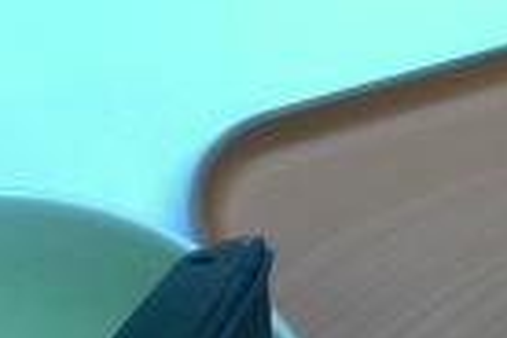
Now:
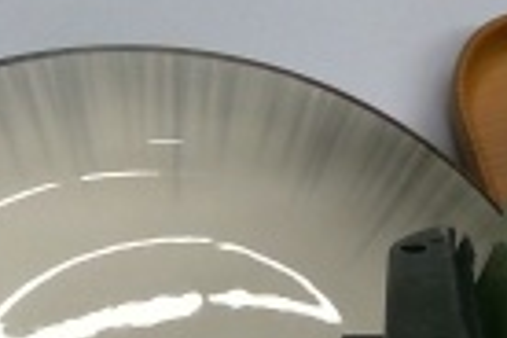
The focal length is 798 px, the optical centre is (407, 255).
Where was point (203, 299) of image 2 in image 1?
out of view
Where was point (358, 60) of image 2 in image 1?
[100, 202]
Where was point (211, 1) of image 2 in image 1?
out of view
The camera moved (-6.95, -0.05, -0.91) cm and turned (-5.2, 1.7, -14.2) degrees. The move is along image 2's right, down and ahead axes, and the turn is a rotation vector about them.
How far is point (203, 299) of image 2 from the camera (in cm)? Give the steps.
Same point in image 1: out of view, so can't triangulate
Estimated depth: about 18.2 cm
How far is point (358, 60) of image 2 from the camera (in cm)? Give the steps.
Same point in image 1: (100, 202)
Lens distortion: small
Without the rotation = (100, 202) rotated by (5.2, -1.7, 14.2) degrees = (100, 49)
Parallax in x = 100 - 358 = -258 px
Pixels from centre = 100 - 407 = -307 px
Depth = (focal length * move right - pixels from centre * move ahead) / parallax = (798 * (-6.95) - (-307) * (-0.91)) / (-258) = (-5546.1 - 279.37) / (-258) = -5825.47 / (-258) = 22.6 cm
